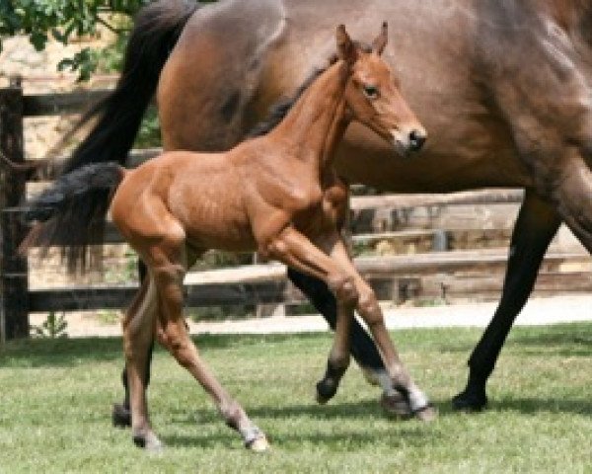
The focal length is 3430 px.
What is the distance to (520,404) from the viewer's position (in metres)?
16.2

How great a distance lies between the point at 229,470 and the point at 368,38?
4098 mm

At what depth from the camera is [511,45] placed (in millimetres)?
15453

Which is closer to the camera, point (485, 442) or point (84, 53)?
point (485, 442)

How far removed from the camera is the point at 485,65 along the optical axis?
51.0 feet

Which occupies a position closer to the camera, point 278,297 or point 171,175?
point 171,175

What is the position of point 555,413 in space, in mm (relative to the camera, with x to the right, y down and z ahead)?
(1148, 778, 15164)

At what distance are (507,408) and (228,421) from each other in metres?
2.87

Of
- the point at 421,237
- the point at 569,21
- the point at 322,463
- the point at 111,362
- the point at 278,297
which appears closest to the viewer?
the point at 322,463

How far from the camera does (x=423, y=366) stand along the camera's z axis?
21.0 metres

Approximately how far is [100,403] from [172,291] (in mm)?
4378

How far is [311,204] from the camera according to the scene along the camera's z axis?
529 inches

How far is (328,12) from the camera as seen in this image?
54.1 feet

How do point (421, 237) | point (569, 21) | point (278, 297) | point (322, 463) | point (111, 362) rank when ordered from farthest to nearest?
point (421, 237) → point (278, 297) → point (111, 362) → point (569, 21) → point (322, 463)

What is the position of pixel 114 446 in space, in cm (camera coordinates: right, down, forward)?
(-73, 85, 1384)

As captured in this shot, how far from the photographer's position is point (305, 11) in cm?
1675

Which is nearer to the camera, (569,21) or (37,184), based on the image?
(569,21)

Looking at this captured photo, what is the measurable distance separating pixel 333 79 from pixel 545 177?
70.4 inches

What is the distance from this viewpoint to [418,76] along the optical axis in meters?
15.8

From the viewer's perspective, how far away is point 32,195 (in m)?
31.2

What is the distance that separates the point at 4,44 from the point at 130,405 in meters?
30.3

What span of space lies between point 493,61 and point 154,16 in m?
3.16

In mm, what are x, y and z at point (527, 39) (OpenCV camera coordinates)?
(1039, -888, 15414)
